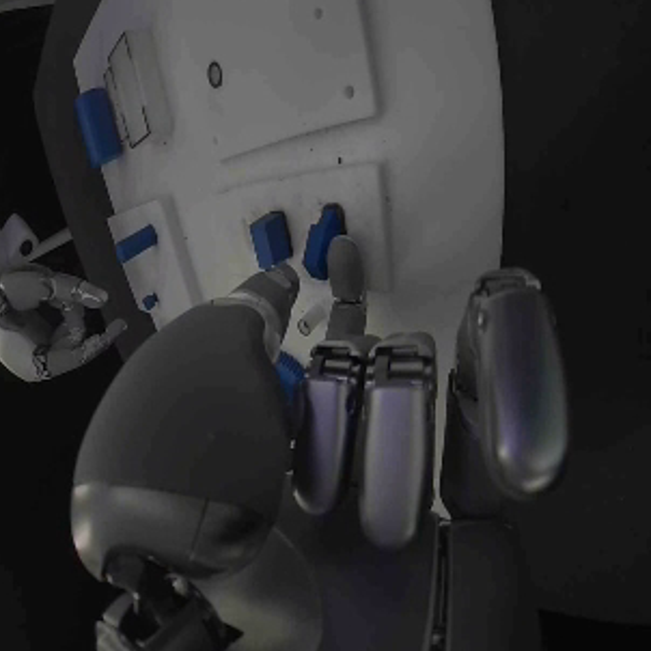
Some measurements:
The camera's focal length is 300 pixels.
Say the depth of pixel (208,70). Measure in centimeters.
13.5 cm
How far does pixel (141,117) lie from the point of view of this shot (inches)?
6.4 in
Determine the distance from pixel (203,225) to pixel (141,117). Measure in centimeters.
8.4 cm
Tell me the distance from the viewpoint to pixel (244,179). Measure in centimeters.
17.1 cm
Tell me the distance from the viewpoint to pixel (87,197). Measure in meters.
0.348 m
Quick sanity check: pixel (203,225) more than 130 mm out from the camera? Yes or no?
yes
